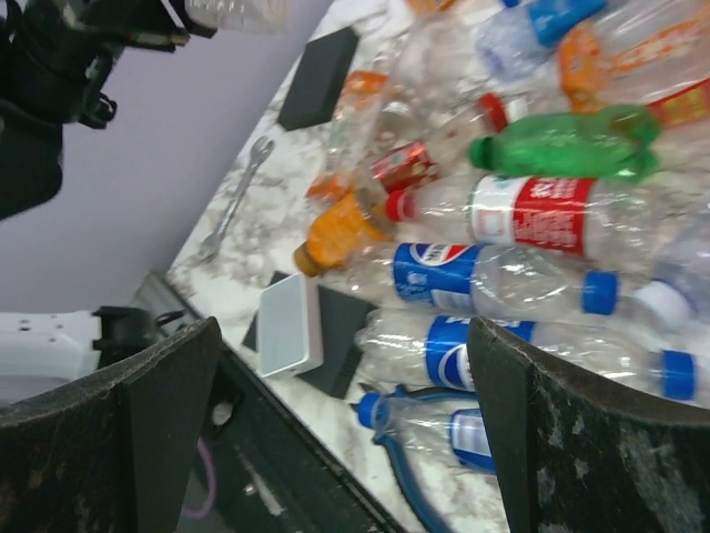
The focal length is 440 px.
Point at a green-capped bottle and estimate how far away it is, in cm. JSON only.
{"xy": [605, 143], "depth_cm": 31.1}
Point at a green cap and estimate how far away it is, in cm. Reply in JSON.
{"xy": [482, 147], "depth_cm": 41.5}
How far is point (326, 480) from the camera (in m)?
0.41
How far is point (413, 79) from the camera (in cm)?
55.8
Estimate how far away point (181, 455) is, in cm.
11.7
